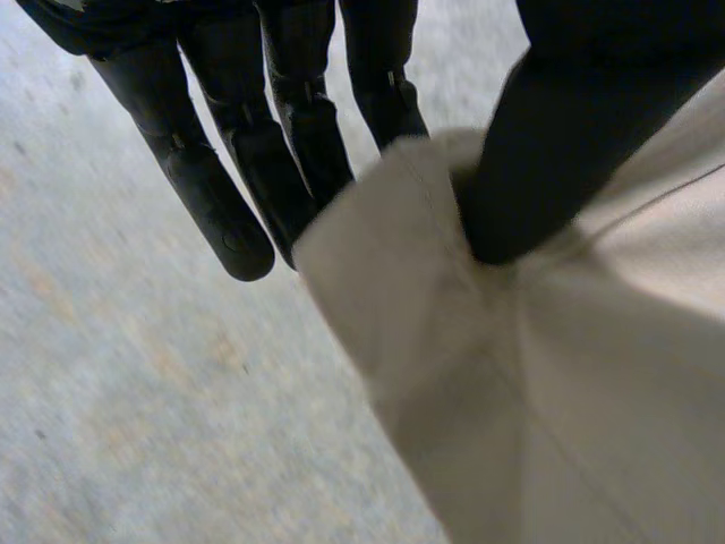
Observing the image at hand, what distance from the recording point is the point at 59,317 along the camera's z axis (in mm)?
466

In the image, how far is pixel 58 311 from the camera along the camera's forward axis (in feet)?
1.532

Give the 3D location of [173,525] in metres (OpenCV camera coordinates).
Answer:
(-0.195, 0.257, 0.453)

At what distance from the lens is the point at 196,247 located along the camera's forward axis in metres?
0.489

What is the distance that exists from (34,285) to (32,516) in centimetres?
23.2

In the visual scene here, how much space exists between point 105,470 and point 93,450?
25 millimetres

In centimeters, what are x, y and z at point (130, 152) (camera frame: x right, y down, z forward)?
(-25.7, -13.7, 48.9)

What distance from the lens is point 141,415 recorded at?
464mm

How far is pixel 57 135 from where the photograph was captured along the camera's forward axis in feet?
1.575

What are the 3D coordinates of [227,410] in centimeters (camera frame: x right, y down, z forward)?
(-14.6, 14.5, 47.4)

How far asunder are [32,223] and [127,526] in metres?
0.332

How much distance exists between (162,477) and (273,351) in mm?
170

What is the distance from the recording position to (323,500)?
0.471 meters

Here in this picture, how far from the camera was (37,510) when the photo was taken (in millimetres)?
440

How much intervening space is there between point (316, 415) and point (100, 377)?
231mm

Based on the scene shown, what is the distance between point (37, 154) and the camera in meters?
0.477

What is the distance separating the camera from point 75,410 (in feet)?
1.501

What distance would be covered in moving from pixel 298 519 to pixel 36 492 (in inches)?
10.35
